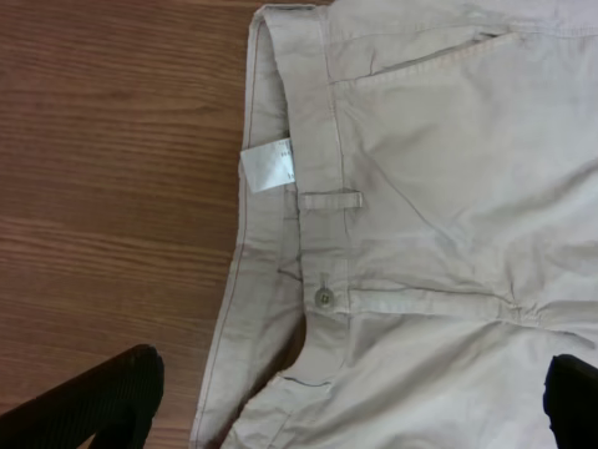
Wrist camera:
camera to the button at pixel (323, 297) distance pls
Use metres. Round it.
I'd estimate 0.37 m.
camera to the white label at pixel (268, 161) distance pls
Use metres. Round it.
I'd estimate 0.35 m.
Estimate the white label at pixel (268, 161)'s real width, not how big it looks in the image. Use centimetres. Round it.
Roughly 4 cm.
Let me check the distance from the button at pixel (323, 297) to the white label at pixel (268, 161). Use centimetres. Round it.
Roughly 13 cm in a straight line.
